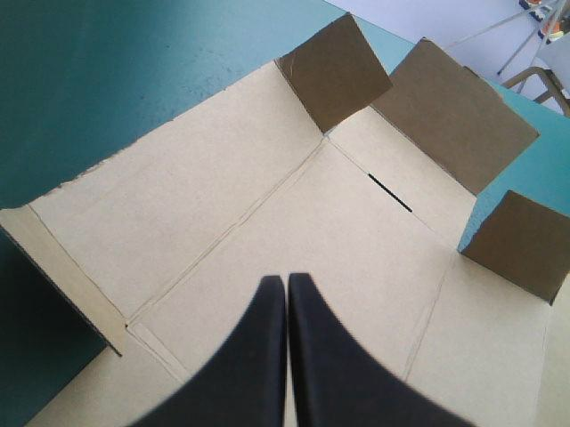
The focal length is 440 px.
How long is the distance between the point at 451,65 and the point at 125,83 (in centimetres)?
31.0

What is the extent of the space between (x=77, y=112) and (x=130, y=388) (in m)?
0.22

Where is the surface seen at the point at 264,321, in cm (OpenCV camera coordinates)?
(-0.3, 2.7, 9.1)

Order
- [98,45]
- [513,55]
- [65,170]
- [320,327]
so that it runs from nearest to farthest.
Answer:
[320,327], [65,170], [98,45], [513,55]

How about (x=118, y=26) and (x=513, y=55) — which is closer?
(x=118, y=26)

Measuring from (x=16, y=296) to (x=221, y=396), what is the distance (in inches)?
10.23

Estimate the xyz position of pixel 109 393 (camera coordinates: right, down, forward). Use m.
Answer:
(-0.100, 0.118, 0.259)

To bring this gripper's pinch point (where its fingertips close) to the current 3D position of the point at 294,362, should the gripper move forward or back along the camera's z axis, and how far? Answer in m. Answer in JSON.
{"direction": "back", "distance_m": 0.023}

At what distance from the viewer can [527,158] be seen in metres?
0.66

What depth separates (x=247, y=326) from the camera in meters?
0.09

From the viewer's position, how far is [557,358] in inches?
17.44

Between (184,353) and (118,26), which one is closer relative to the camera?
(184,353)

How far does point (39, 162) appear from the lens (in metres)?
0.33

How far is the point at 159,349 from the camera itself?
27.6cm

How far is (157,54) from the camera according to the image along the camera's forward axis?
0.45m

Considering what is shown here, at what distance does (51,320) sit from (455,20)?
10.642 ft

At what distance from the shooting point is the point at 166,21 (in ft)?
1.58

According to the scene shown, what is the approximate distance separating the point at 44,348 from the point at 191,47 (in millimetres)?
329

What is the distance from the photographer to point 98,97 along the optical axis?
0.39 metres

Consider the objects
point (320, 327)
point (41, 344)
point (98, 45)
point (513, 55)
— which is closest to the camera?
point (320, 327)

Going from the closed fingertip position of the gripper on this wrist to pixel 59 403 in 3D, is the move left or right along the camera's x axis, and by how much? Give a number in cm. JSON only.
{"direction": "left", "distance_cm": 12.5}

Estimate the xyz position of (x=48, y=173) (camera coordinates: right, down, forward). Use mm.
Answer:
(-171, -14, 327)

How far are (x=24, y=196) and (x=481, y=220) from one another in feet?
1.52

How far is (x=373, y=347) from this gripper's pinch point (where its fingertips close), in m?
0.24

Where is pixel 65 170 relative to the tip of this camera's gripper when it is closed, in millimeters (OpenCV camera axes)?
(-164, -48, 213)

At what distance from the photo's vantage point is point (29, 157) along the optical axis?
32.8cm

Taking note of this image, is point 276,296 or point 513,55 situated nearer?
point 276,296
